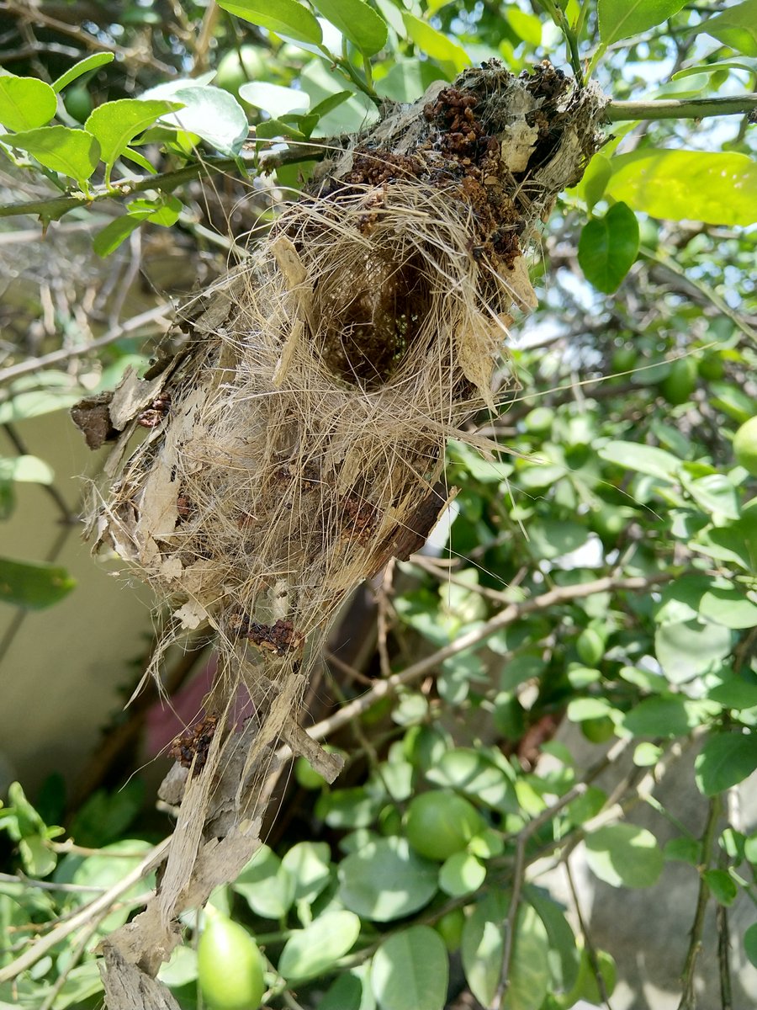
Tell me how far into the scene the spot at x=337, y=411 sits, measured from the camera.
~249 mm
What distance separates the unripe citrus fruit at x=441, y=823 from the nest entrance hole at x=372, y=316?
~202 mm
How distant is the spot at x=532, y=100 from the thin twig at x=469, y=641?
~234 mm
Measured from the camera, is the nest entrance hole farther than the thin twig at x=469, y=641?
Nope
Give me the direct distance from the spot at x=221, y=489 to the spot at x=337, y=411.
~41 mm
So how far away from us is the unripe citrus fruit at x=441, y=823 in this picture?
~355 mm
